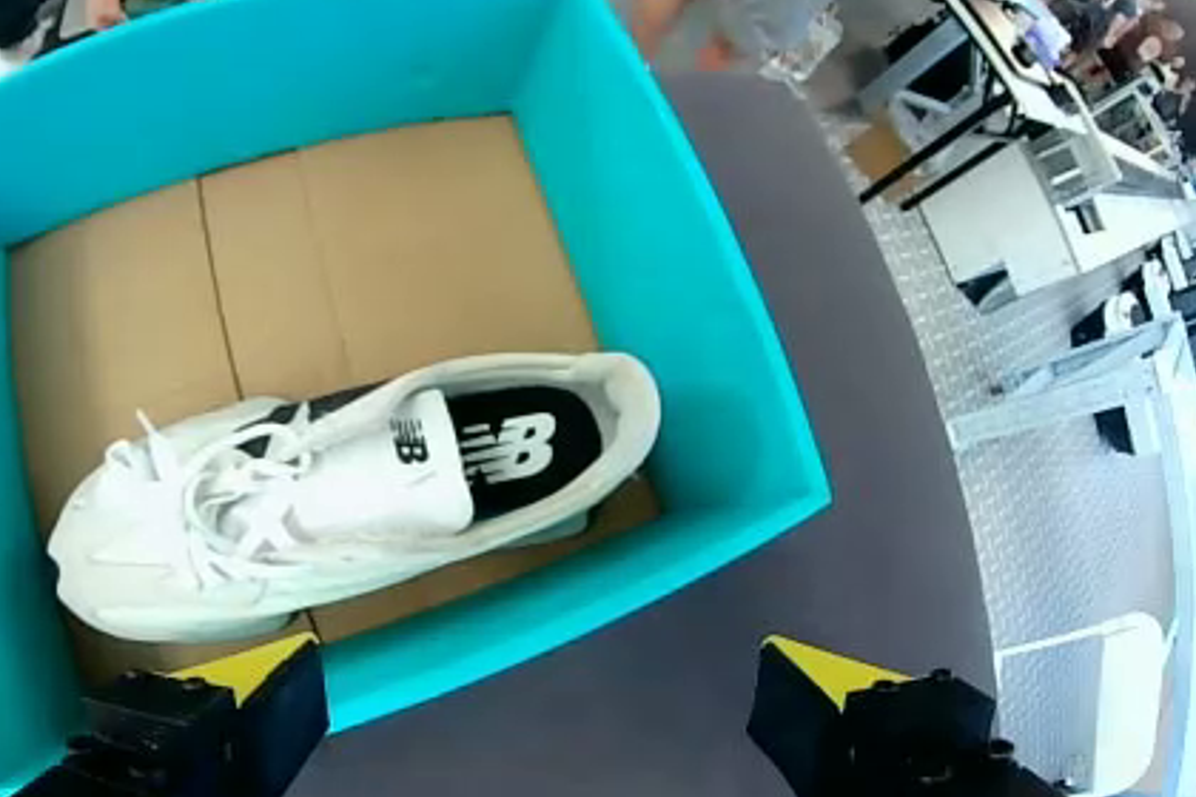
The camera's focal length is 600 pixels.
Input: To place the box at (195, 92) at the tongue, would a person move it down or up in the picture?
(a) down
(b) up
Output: a
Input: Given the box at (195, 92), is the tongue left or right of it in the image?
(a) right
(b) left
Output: a
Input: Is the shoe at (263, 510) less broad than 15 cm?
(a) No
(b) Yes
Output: b
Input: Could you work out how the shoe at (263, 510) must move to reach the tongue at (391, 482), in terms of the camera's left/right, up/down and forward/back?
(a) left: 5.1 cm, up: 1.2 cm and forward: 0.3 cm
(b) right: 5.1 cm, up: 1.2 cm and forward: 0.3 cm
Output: b
